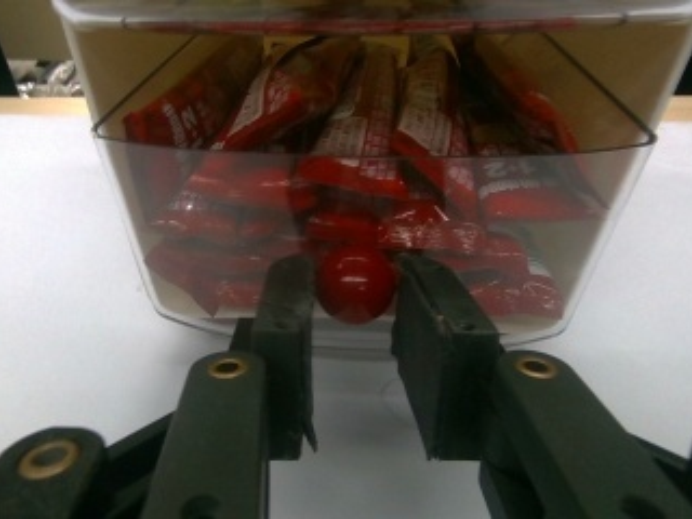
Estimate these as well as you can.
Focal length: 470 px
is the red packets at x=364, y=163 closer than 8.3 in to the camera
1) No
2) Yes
2
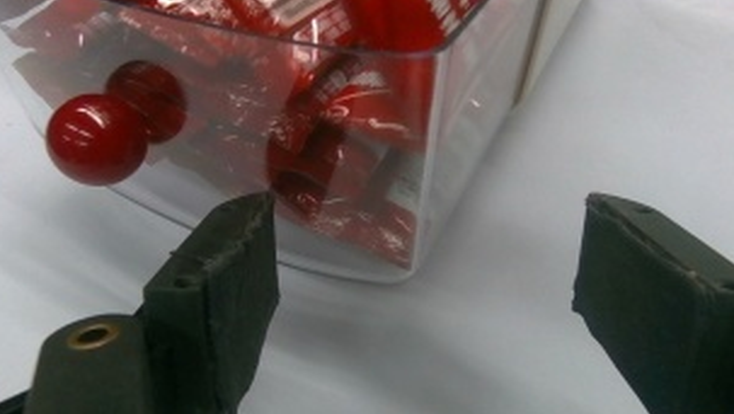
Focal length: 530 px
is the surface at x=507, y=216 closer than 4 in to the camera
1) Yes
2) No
2
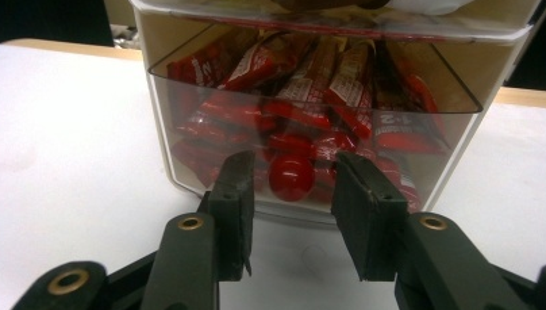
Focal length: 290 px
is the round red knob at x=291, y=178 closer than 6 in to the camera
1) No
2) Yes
2
